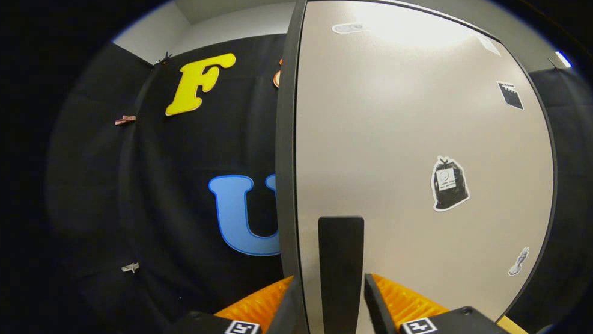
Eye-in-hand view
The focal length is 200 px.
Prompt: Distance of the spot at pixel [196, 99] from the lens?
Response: 27.4 inches

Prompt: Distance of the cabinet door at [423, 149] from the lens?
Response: 5.9 inches

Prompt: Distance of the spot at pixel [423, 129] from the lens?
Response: 6.0 inches

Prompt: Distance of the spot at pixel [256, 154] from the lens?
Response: 25.6 inches

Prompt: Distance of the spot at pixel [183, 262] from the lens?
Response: 23.1 inches

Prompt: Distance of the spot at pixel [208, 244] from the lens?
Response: 23.8 inches

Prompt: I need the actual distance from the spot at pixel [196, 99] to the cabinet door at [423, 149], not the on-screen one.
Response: 32.4 inches

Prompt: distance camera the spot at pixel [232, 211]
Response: 24.0 inches

